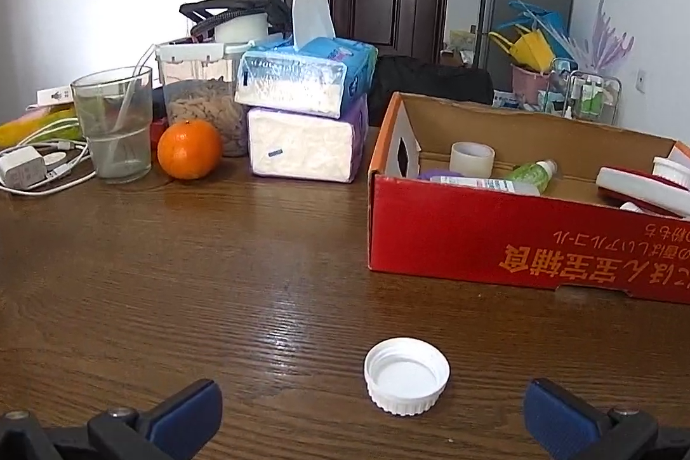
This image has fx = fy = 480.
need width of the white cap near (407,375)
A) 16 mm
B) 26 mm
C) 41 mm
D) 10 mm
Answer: C)
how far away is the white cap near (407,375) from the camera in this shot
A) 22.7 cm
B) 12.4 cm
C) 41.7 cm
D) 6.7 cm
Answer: A)
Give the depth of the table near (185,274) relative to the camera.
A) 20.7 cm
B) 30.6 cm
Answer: B)
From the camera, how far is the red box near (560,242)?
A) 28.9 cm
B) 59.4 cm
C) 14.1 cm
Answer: A)
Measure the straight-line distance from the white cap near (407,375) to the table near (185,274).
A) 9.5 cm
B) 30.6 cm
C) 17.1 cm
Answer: C)
